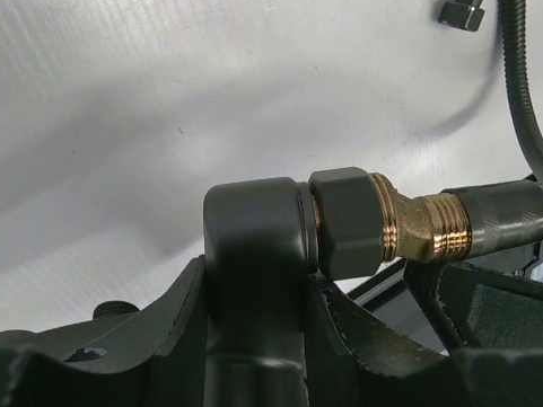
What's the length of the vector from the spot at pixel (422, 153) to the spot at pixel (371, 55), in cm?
Roughly 9.4 cm.
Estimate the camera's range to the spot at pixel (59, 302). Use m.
About 0.239 m from the camera.
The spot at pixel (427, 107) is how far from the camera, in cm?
It's roughly 30.7 cm from the lens.
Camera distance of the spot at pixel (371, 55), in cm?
I'd say 26.6 cm.
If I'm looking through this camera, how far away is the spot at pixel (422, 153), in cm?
Its depth is about 32.6 cm.
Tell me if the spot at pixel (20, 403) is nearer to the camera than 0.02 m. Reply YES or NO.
NO
